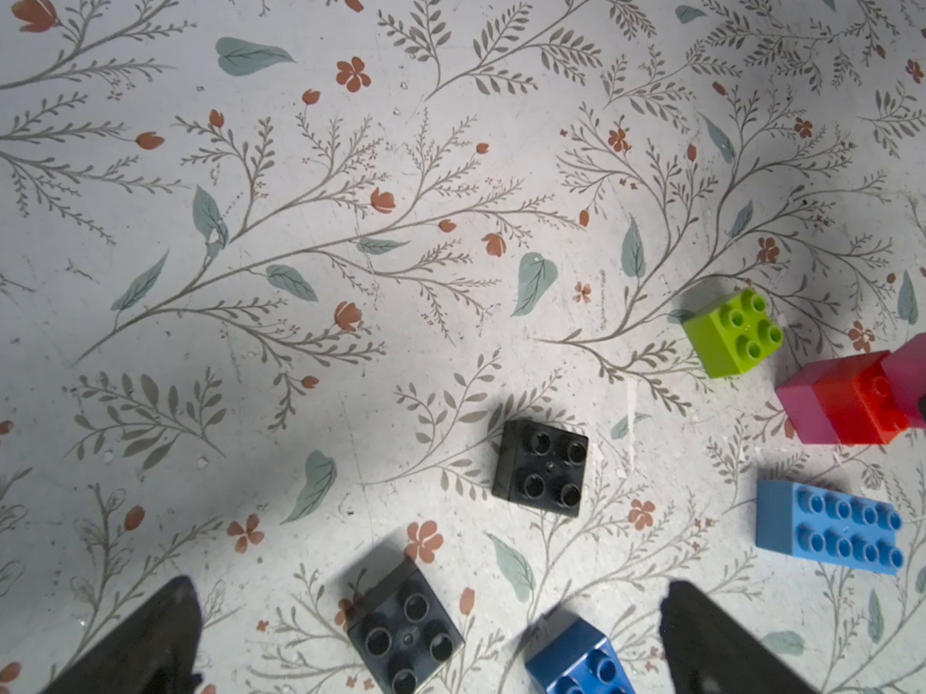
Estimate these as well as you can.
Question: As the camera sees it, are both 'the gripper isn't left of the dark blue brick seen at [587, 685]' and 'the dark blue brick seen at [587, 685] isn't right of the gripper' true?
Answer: No

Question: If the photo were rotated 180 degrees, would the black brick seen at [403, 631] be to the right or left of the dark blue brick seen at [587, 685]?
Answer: Right

